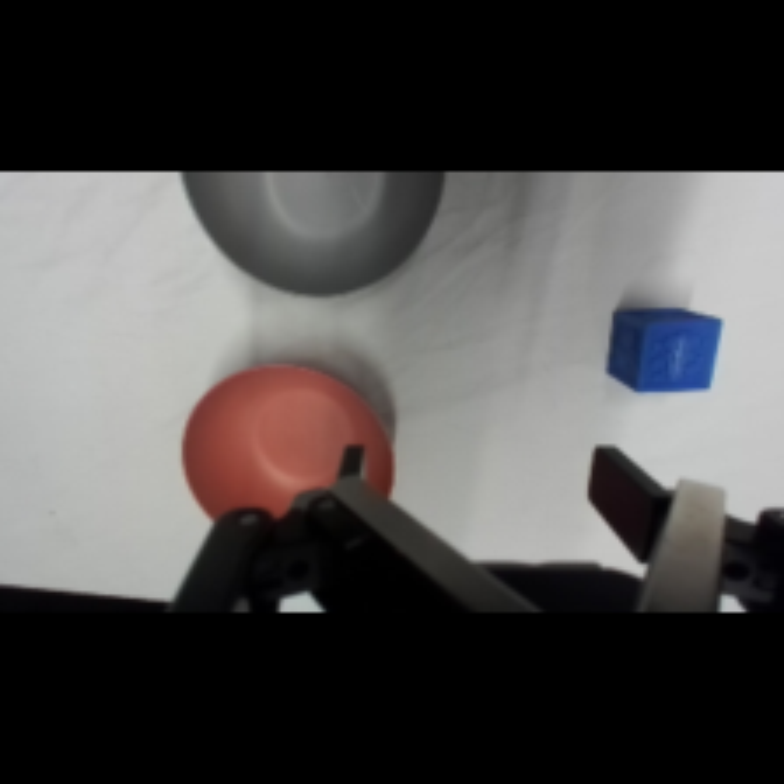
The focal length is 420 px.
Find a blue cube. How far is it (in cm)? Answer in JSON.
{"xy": [663, 348], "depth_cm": 31.2}
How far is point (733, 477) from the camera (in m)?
0.402
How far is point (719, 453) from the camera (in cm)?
39.5
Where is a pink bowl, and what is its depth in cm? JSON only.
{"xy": [281, 439], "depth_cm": 40.0}
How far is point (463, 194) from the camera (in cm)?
33.1
